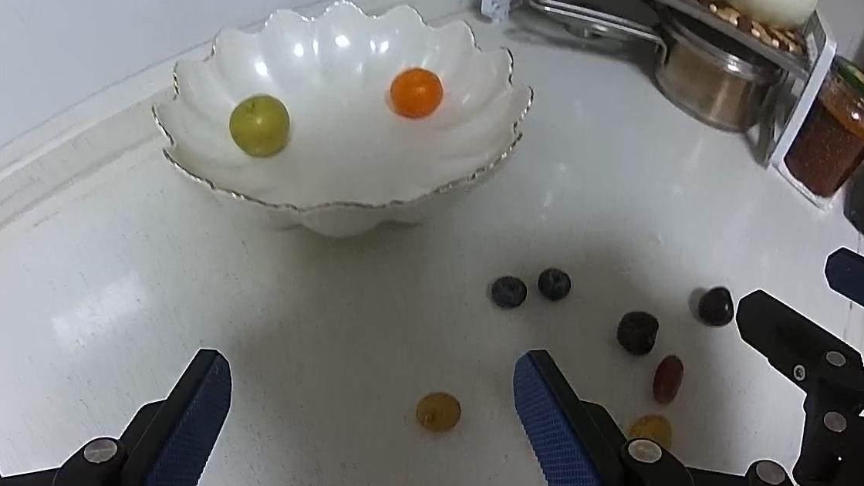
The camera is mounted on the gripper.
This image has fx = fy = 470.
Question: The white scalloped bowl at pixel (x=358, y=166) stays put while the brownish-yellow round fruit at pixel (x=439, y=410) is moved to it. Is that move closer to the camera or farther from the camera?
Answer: farther

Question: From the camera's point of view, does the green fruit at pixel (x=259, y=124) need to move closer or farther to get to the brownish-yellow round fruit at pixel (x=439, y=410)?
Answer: closer

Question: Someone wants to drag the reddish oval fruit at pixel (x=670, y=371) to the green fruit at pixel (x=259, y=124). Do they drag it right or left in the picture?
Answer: left

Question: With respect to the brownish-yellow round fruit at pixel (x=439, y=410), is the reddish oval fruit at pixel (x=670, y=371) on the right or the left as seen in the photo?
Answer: right

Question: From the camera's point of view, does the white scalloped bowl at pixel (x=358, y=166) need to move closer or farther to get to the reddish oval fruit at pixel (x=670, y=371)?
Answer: closer

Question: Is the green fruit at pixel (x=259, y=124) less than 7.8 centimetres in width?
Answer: yep

